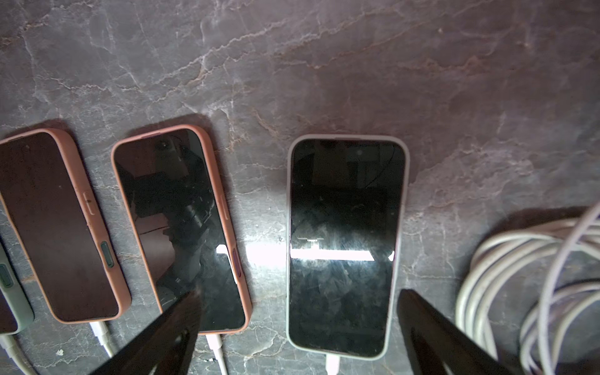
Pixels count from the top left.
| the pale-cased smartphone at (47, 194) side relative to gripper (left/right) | Left |
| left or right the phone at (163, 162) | Left |
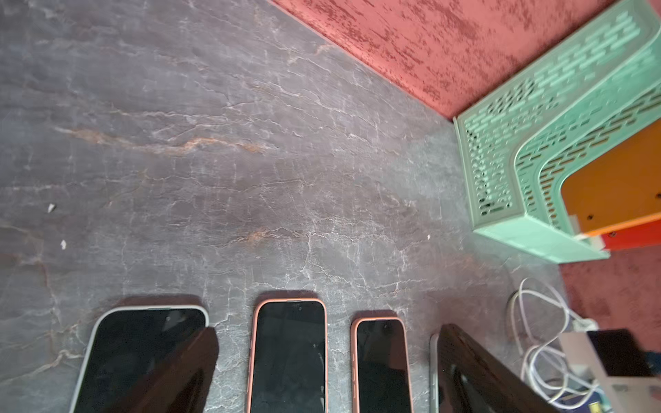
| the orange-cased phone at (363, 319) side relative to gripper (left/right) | Right |
